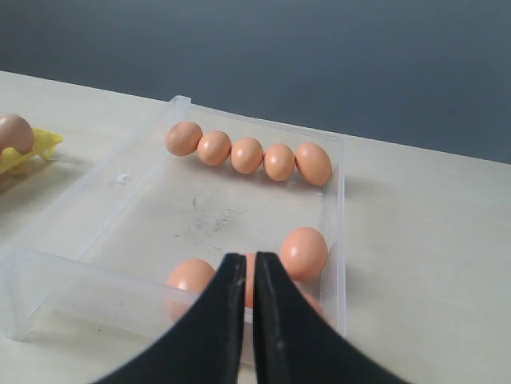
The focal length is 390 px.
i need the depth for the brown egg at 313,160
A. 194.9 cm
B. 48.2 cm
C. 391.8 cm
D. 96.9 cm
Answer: B
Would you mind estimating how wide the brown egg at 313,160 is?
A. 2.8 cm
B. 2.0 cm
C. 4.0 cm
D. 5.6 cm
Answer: C
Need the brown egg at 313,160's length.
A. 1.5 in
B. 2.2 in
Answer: B
